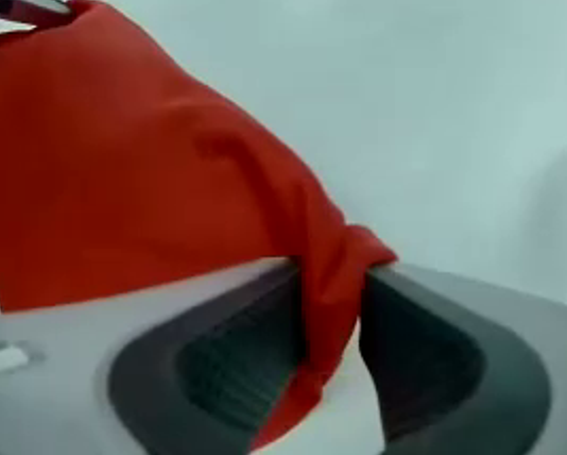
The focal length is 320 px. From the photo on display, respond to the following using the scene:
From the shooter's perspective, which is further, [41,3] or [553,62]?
[41,3]

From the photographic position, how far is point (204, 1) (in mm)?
245

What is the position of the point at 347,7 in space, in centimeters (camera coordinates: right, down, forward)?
(4.6, -16.2, 19.9)

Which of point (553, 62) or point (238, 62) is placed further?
point (238, 62)

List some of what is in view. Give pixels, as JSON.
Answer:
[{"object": "red fabric", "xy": [117, 177]}]

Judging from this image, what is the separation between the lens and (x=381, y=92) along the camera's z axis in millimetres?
175

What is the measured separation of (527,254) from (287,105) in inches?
6.19

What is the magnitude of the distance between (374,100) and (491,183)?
3.21 inches

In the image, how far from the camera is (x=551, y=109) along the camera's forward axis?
14.0cm

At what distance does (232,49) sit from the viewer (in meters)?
0.217

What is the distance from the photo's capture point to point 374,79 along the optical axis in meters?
0.178

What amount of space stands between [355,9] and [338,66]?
59mm

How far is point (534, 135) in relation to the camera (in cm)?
14.1

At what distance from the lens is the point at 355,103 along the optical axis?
17.8cm

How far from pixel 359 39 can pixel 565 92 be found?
0.141m

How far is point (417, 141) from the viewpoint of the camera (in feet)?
0.531

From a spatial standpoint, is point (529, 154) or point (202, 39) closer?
point (529, 154)

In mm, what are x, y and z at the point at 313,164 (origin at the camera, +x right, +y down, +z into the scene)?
(16, -34, 177)
